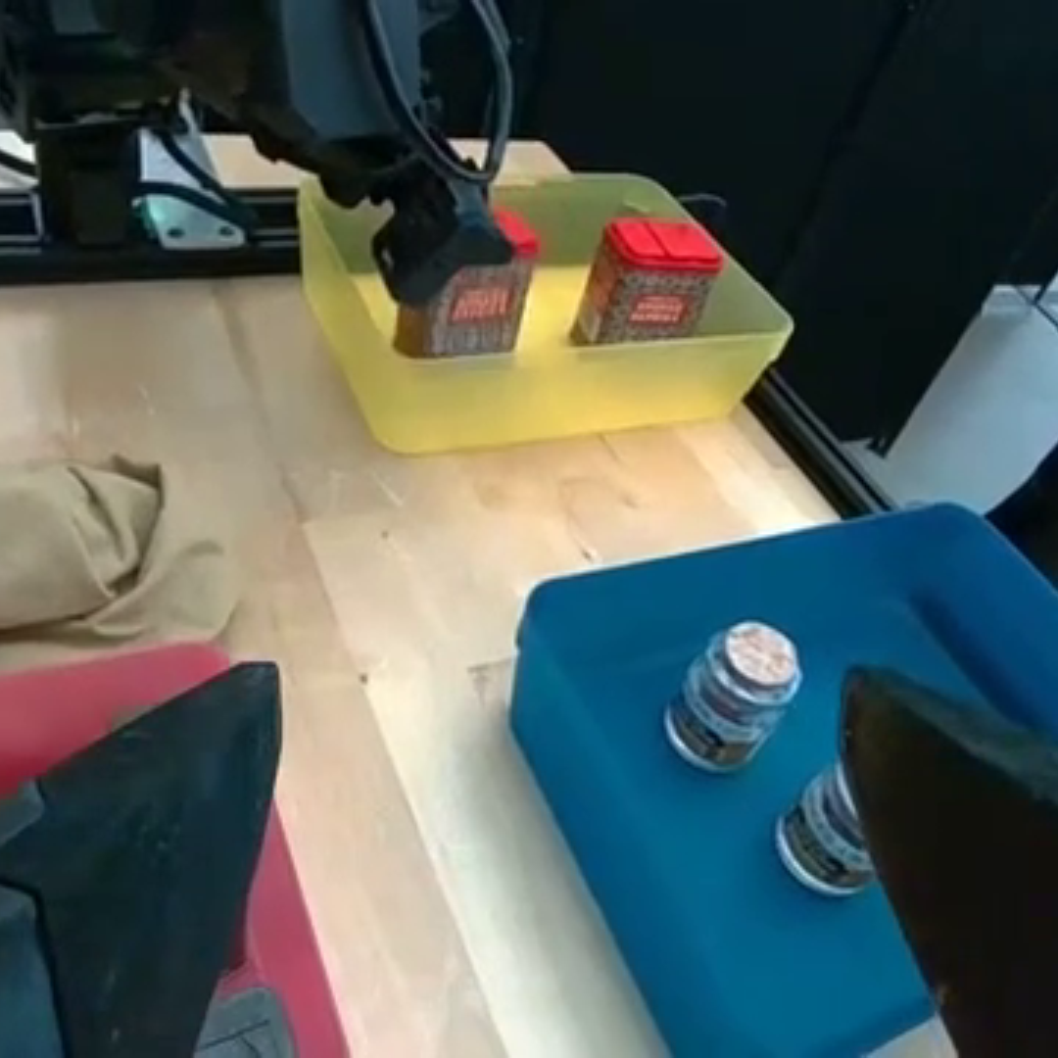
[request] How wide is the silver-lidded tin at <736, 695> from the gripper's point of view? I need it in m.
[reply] about 0.040 metres
